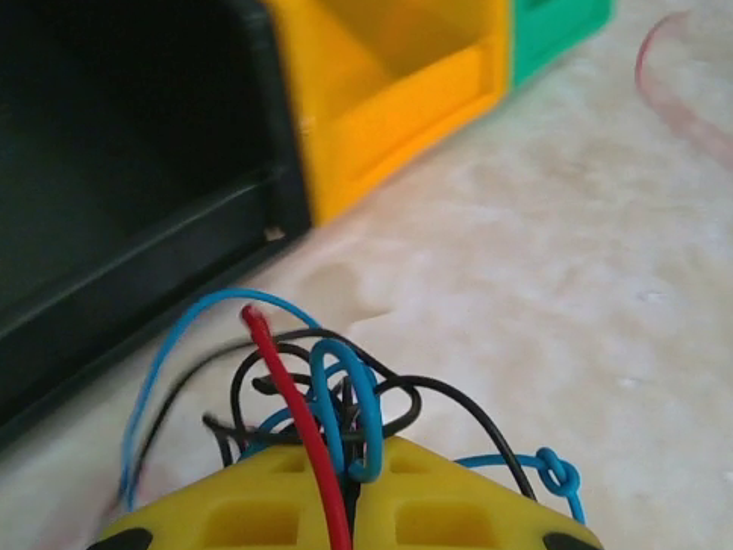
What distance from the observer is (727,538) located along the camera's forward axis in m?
0.227

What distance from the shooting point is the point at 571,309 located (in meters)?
0.250

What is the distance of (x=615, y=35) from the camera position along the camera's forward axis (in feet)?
1.258

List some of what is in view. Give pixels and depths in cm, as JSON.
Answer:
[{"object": "black bin", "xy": [50, 171], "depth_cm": 18.0}]

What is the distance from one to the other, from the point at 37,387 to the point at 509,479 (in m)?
0.146

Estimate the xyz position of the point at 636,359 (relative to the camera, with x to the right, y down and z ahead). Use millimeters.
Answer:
(112, 35, 251)

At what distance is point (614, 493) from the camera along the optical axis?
0.707ft

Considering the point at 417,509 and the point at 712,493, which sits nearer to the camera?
the point at 417,509

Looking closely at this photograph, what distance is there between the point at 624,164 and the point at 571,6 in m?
0.086

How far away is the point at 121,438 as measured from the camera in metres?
0.158

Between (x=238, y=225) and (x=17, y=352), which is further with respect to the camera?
(x=238, y=225)

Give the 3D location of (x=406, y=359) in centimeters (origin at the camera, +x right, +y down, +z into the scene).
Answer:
(1.4, 2.9, 20.6)

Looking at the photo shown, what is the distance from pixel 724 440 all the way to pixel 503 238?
0.121 meters

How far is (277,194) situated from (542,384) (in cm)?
12.8

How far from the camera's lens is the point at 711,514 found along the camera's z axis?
0.751 feet

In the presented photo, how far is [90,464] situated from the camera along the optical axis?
15.2 cm

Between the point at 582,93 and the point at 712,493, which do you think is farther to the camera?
the point at 582,93

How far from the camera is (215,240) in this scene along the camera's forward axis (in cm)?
14.9
